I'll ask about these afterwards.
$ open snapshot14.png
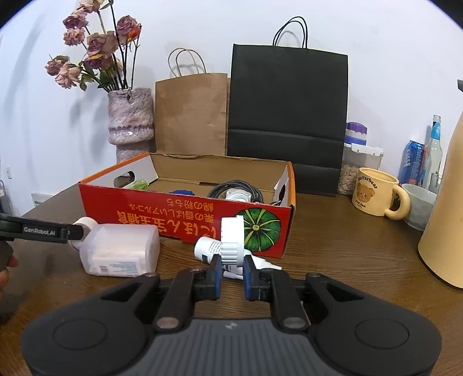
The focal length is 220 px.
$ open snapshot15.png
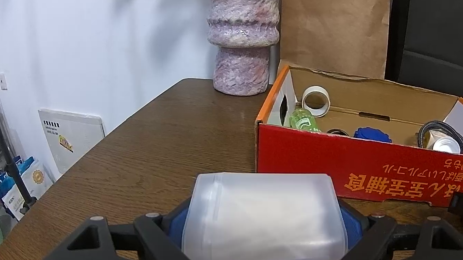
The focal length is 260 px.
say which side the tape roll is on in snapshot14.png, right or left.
Left
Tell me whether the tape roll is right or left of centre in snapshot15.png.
Right
